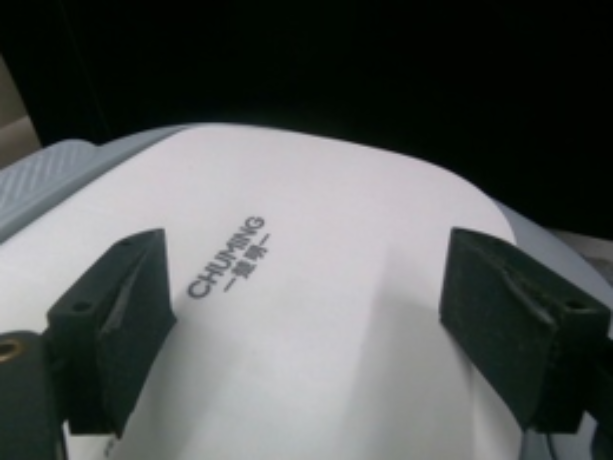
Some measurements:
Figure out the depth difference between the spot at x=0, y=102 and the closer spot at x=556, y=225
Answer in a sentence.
Measured from the camera, the spot at x=0, y=102 sits behind the spot at x=556, y=225 by 0.21 m.

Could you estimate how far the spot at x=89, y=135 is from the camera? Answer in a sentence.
The spot at x=89, y=135 appears at a camera distance of 1.44 m.

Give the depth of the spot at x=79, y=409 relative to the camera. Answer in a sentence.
Seen from the camera, the spot at x=79, y=409 lies at a depth of 0.06 m.

